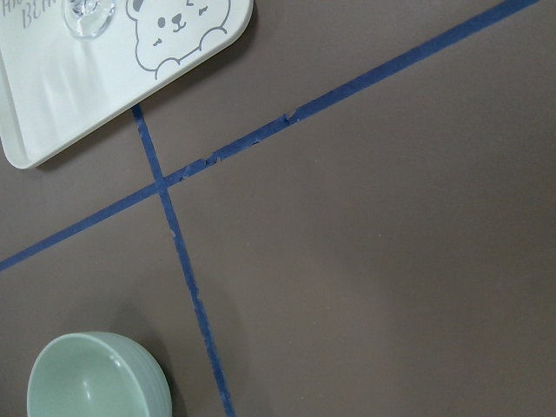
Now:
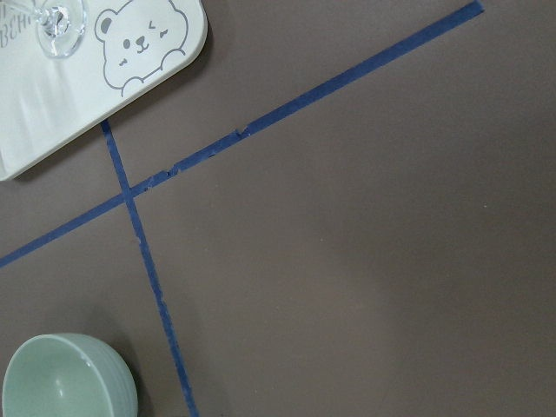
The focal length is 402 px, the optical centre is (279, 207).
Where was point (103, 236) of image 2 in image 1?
[134, 229]
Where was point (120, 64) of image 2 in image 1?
[154, 44]
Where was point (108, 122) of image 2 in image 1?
[140, 106]
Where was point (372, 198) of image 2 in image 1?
[439, 190]
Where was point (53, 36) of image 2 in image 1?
[80, 15]
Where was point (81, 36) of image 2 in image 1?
[110, 16]
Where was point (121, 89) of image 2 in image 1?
[155, 71]
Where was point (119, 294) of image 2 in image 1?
[151, 291]
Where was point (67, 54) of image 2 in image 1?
[95, 34]
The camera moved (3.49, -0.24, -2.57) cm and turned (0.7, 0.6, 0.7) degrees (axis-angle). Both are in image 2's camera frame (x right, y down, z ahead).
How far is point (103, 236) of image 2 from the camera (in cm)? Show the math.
Match in image 1: (134, 229)
Lens distortion: small
Without the rotation = (134, 229) rotated by (-0.7, -0.6, -0.7) degrees = (129, 236)
Parallax in x = 129 − 103 = 26 px
Pixels from centre = 129 − 279 = -150 px
Depth = (focal length × move right − pixels from centre × move ahead) / parallax = (402 × 3.49 − (-150) × (-2.57)) / 26 = (1402.98 − 385.5) / 26 = 1017.48 / 26 = 39.1 cm
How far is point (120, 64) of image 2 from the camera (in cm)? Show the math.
Match in image 1: (154, 44)
Lens distortion: small
Without the rotation = (154, 44) rotated by (-0.7, -0.6, -0.7) degrees = (148, 51)
Parallax in x = 148 − 120 = 28 px
Pixels from centre = 148 − 279 = -131 px
Depth = (focal length × move right − pixels from centre × move ahead) / parallax = (402 × 3.49 − (-131) × (-2.57)) / 28 = (1402.98 − 336.67) / 28 = 1066.31 / 28 = 38.1 cm
